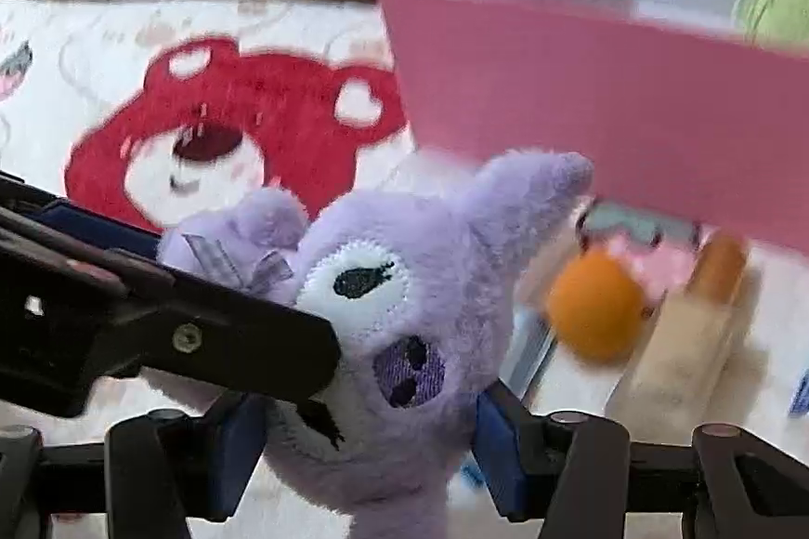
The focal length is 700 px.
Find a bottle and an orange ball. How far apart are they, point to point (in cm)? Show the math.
Bottle: pixel (662, 395), depth ≈ 23.4 cm
Orange ball: pixel (595, 303), depth ≈ 27.2 cm
Offset across the image ≈ 3.4 cm
Depth offset = 27.2 - 23.4 = 3.8 cm
Total distance = sqrt(offset across the image^2 + depth offset^2) = sqrt(3.4^2 + 3.8^2) = 5.1 cm
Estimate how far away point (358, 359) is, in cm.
12.5
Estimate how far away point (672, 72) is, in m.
0.26
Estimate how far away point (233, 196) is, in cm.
40.2
